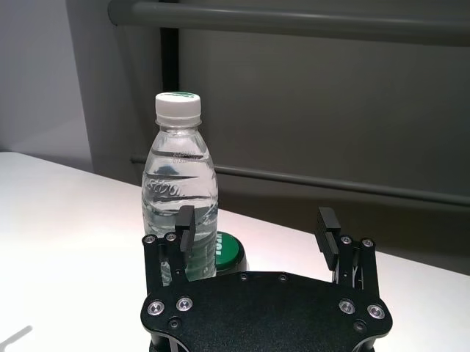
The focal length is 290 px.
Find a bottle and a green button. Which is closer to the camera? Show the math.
Bottle: at (178, 177), depth ≈ 19.6 cm
Green button: at (228, 248), depth ≈ 34.1 cm
Compare the depths: 19.6 < 34.1
Answer: bottle
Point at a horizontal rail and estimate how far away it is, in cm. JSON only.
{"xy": [358, 187], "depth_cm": 66.1}
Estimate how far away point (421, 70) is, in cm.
66.7
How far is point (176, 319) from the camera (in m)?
0.099
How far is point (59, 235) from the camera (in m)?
0.396
